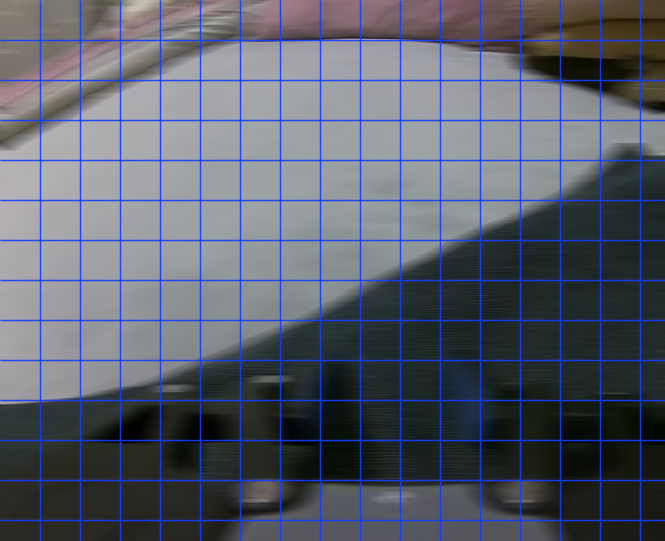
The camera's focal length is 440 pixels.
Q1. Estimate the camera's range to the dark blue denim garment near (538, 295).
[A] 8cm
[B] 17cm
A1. [B] 17cm

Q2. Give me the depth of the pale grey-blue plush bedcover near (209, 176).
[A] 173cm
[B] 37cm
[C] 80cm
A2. [B] 37cm

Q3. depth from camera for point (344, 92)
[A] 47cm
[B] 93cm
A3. [A] 47cm

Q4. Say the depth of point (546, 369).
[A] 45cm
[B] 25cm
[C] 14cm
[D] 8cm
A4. [C] 14cm

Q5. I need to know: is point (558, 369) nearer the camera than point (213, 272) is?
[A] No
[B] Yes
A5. [B] Yes

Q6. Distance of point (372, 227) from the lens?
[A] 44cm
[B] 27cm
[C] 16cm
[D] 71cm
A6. [B] 27cm

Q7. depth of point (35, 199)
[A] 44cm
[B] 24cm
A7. [A] 44cm

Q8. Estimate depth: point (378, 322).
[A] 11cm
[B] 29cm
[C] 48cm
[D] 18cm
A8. [D] 18cm

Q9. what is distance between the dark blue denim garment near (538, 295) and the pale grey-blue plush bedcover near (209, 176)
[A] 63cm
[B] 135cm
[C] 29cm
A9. [C] 29cm

